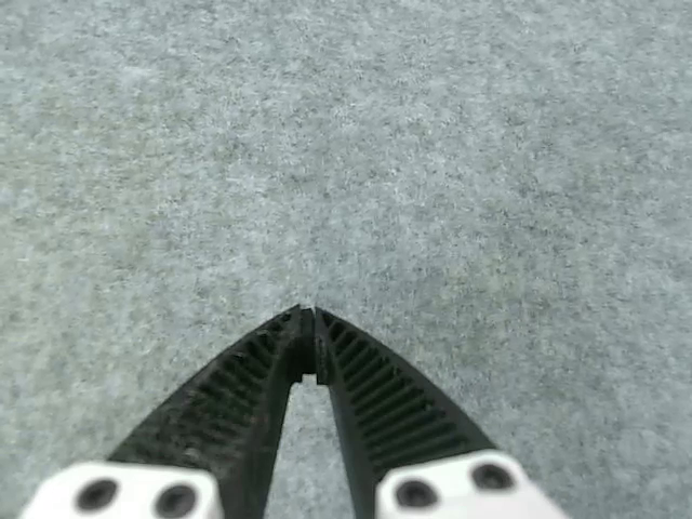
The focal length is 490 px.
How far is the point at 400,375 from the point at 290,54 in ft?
0.57

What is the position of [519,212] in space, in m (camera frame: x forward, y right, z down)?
(0.217, 0.079, -0.018)

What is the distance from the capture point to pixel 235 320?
0.19 meters

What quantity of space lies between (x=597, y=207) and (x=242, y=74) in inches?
6.72

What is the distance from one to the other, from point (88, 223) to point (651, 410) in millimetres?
236

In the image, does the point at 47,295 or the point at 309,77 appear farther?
the point at 309,77

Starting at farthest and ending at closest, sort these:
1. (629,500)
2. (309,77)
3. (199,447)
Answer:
(309,77) → (629,500) → (199,447)

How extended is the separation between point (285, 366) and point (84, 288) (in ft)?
0.37

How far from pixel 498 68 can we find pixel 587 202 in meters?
0.08

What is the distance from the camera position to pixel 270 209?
204mm

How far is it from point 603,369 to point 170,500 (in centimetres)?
18.2

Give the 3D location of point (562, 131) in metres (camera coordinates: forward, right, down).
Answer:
(0.233, 0.105, -0.057)

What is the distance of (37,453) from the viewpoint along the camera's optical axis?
172mm

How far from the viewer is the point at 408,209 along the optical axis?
21.3 centimetres

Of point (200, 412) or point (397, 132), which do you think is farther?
point (397, 132)

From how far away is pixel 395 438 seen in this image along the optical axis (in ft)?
0.29

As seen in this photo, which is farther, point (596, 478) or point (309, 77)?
point (309, 77)

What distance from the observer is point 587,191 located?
0.734 ft

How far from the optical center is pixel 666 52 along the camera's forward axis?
0.25m

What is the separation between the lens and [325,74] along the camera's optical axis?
0.23 metres

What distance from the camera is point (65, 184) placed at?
0.20 m

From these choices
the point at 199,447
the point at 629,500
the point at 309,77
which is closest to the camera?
the point at 199,447

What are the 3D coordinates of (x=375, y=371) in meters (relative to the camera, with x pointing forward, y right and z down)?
(0.110, 0.008, 0.027)
